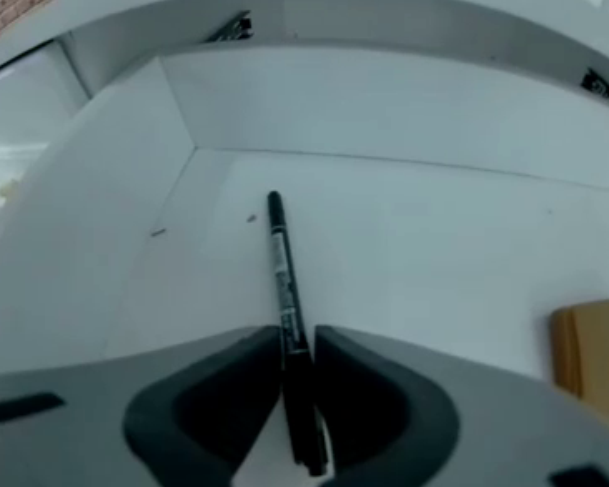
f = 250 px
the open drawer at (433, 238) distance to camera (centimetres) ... 13.9
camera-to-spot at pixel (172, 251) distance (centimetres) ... 13.8
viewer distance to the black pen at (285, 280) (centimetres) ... 12.5
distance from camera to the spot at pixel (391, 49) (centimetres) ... 10.2
